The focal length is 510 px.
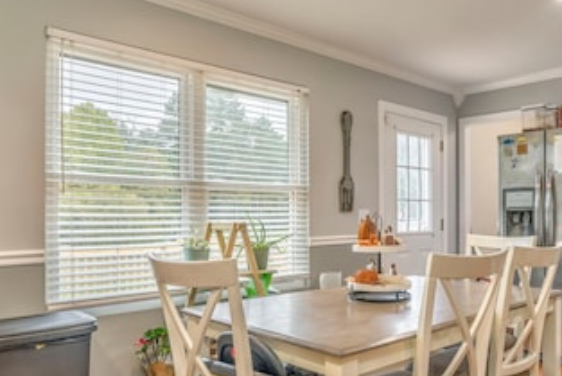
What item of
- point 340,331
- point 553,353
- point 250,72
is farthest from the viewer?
point 250,72

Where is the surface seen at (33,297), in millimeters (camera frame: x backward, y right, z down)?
(-2766, -1251, 575)

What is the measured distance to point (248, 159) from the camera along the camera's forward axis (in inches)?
144

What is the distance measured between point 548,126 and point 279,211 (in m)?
2.54

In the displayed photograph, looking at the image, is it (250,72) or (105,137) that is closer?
(105,137)

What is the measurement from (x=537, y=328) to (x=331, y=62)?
2750 millimetres

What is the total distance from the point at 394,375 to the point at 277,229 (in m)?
1.94

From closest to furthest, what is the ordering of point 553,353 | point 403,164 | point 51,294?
point 553,353 → point 51,294 → point 403,164

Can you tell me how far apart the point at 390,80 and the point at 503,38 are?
1.10m

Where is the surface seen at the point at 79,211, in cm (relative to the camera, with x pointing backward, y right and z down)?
(-295, -107, 14)

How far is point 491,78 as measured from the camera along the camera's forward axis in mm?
4916

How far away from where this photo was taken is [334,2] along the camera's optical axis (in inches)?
132

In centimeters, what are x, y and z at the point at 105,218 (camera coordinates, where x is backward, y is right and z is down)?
(-303, -97, 19)

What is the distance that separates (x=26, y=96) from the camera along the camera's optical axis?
284 centimetres

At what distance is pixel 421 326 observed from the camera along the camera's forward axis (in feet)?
5.11

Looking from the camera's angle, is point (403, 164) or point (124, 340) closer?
point (124, 340)

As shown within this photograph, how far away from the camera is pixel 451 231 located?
525 centimetres

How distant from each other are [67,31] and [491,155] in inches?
188

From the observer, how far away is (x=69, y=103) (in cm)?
298

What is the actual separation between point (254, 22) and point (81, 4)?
1.09 metres

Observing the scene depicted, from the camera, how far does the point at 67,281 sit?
2878 millimetres

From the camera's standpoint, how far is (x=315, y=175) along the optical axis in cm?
404

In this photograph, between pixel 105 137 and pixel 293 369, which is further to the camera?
pixel 105 137
